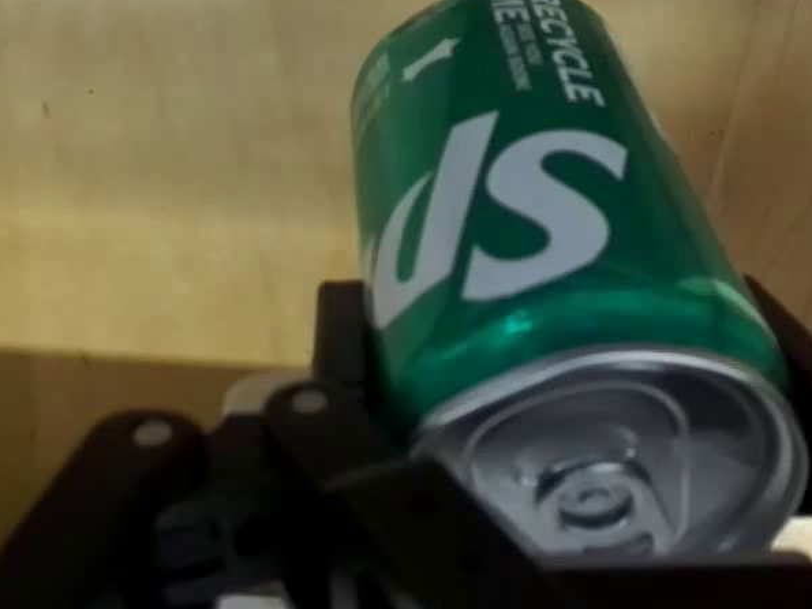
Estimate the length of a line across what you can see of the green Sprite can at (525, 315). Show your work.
Real size ≈ 5.2 cm
Endpoints: (386, 391), (704, 219)
Apparent size = √((704 - 386)² + (391 - 219)²) = 362 px
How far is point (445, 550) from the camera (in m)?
0.086
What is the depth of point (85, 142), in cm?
28.8
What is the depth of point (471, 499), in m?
0.093
